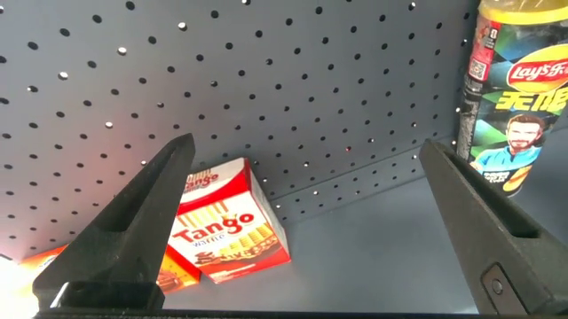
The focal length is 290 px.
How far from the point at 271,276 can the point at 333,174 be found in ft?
0.46

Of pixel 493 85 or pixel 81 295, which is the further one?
pixel 493 85

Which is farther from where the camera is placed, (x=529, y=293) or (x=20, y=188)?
(x=20, y=188)

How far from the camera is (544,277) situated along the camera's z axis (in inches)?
2.56

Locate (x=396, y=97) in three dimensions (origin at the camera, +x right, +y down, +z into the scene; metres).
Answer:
(0.114, -0.064, 0.293)

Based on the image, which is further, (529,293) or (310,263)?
(310,263)

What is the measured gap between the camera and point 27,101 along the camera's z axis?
0.748 ft

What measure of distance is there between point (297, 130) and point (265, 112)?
0.04 meters

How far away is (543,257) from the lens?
0.228ft

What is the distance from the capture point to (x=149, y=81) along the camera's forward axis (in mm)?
236

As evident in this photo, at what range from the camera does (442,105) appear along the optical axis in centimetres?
30.9

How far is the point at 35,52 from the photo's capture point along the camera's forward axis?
0.681 ft

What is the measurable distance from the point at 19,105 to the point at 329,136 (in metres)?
0.27

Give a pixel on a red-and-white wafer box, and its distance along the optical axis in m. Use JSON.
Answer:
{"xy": [226, 221], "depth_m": 0.276}

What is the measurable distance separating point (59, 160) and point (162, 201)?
24.0 cm

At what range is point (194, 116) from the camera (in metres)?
0.26

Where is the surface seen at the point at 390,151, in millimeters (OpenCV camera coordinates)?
(125, -11, 338)

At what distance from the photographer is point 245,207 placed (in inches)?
10.61
